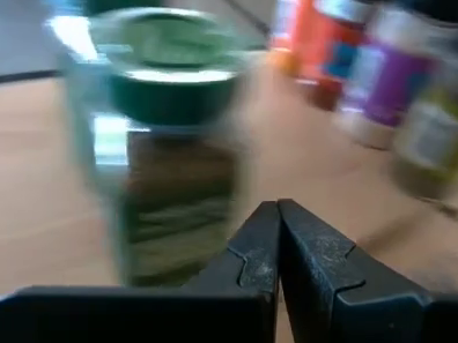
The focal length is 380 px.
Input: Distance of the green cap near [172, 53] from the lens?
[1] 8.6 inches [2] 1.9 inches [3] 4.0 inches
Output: [3] 4.0 inches
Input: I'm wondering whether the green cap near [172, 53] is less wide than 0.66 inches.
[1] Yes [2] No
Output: [2] No
